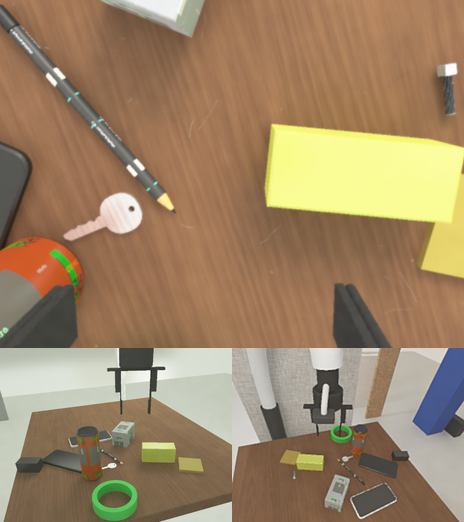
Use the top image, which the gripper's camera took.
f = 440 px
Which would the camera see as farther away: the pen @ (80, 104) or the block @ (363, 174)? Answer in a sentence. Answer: It would be the pen.
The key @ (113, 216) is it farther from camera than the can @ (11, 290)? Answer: Yep.
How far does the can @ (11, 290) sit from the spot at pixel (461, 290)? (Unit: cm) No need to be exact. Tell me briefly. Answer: approx 25 centimeters
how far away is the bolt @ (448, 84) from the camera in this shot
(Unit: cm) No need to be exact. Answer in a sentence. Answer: I'd say 23 centimeters.
